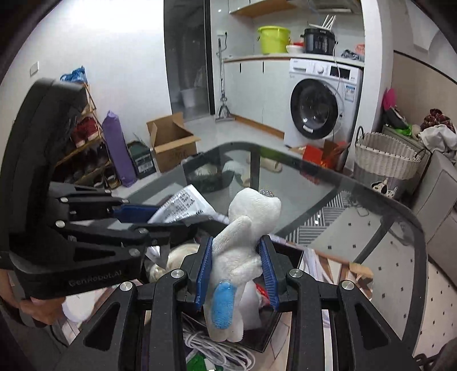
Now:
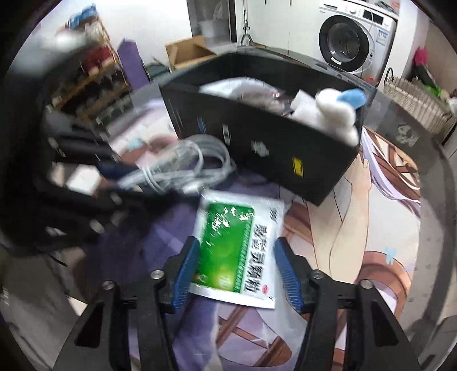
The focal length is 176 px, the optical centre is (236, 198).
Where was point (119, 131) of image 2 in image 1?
hidden
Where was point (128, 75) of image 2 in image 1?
[111, 153]
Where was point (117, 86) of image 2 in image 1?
[101, 162]
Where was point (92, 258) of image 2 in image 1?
moved
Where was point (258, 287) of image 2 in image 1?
out of view
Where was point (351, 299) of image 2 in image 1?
on the gripper
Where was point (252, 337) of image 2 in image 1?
out of view
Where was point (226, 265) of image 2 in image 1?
out of view
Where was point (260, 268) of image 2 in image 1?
out of view
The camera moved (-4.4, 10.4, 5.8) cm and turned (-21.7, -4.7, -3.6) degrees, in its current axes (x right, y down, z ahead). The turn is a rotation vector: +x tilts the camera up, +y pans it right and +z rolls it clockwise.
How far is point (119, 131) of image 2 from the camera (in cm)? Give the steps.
In image 1: hidden, so can't triangulate
Estimated depth ≈ 21.8 cm
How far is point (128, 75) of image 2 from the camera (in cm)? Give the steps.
In image 1: (111, 153)
Lens distortion: too large to triangulate
Estimated depth ≈ 79.0 cm
